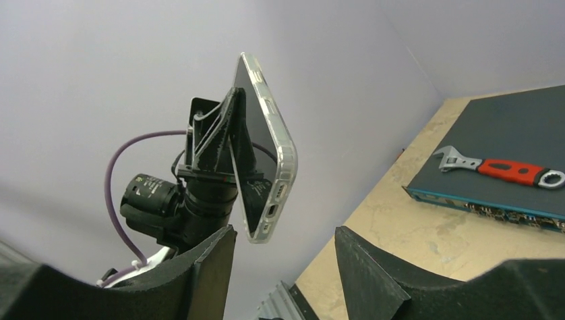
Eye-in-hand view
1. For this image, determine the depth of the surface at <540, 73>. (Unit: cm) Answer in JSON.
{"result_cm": 61.2}
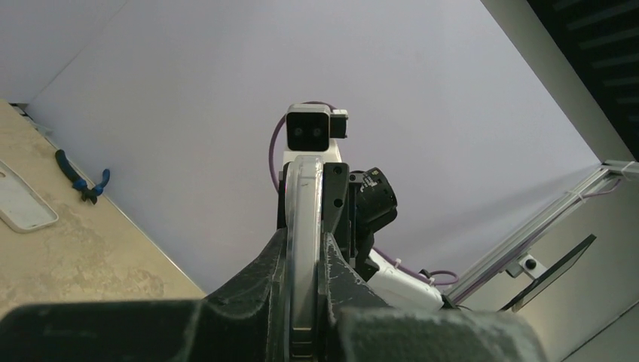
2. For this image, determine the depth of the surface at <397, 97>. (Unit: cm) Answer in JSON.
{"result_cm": 76.2}
